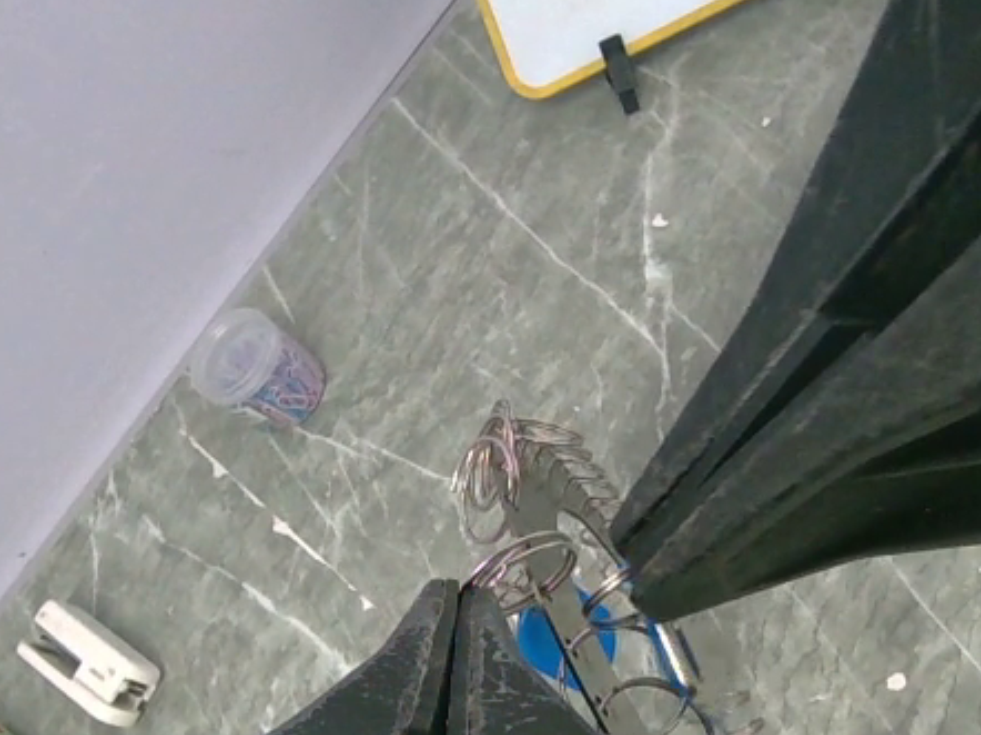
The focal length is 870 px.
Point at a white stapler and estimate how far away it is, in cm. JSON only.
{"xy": [105, 676], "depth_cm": 49.3}
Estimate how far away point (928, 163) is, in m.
0.072
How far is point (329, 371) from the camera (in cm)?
54.0
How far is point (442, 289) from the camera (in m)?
0.523
